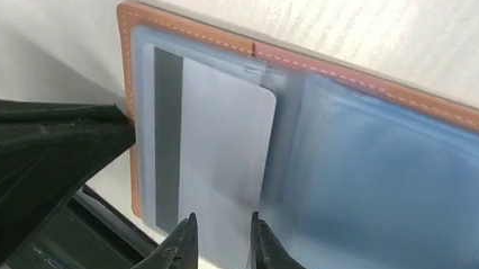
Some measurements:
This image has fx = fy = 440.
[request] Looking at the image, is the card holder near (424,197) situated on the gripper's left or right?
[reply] right
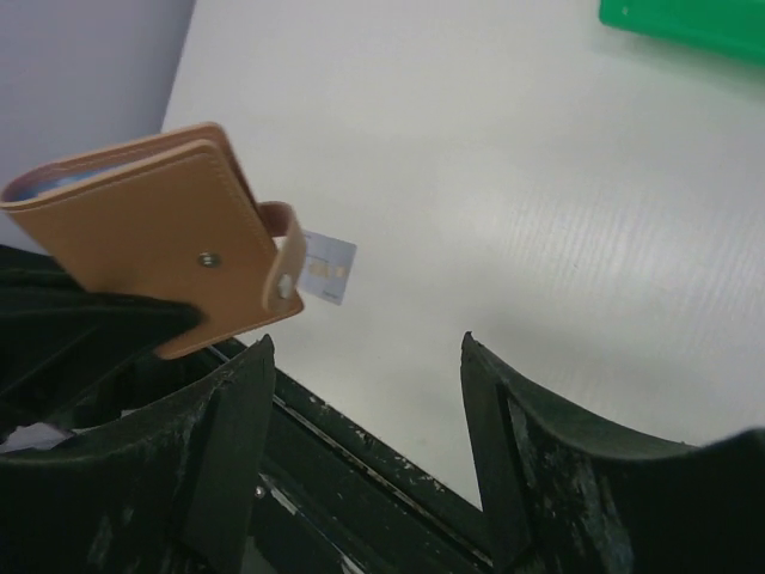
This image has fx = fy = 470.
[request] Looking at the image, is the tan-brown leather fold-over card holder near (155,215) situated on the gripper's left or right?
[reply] left
